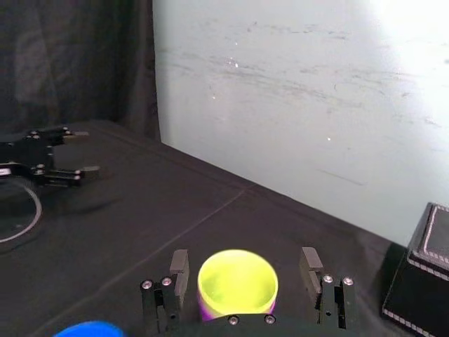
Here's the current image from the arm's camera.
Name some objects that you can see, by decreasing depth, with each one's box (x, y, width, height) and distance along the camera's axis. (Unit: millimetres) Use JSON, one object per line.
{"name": "black box", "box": [382, 204, 67, 133], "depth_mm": 268}
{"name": "yellow and purple cup", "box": [198, 250, 81, 71], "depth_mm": 258}

